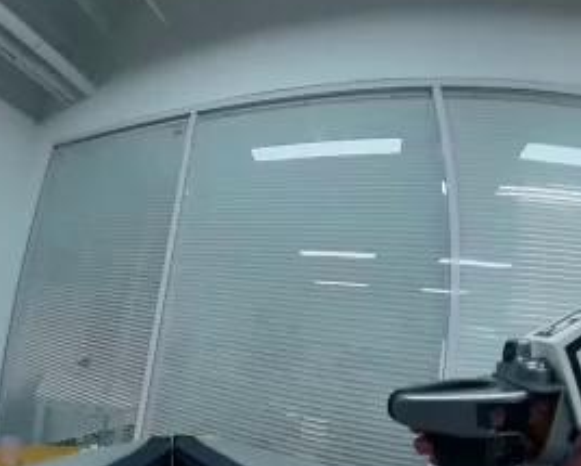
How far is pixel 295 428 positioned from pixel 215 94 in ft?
5.449

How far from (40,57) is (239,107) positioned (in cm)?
142.5

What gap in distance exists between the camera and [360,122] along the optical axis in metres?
1.499

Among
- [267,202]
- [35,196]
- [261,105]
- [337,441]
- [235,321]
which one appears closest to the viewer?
[337,441]

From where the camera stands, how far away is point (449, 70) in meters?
1.512

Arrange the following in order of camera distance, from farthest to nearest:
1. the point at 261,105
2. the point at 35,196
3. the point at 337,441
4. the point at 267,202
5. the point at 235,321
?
the point at 35,196 → the point at 261,105 → the point at 267,202 → the point at 235,321 → the point at 337,441

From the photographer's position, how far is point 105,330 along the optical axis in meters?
1.376

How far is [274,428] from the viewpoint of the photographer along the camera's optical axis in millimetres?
1110

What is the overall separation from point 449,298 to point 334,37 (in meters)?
1.375

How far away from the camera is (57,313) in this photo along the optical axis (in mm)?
1472

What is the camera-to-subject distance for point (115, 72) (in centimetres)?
204.6

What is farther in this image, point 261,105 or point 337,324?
point 261,105

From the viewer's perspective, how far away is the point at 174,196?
1559 mm

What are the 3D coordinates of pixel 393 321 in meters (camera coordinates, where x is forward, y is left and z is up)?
(1.192, -0.380, -0.309)

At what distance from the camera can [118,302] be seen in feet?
4.649

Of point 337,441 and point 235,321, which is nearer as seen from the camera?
point 337,441

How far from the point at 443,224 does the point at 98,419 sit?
173.9 centimetres

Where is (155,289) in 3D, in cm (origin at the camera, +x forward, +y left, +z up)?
(140.3, 61.7, -25.7)

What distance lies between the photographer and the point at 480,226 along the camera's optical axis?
4.145ft

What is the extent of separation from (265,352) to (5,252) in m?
1.965

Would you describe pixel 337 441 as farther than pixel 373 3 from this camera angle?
No

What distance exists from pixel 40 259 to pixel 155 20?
77.26 inches

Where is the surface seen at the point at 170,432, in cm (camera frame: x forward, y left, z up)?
(114.9, 46.3, -84.3)
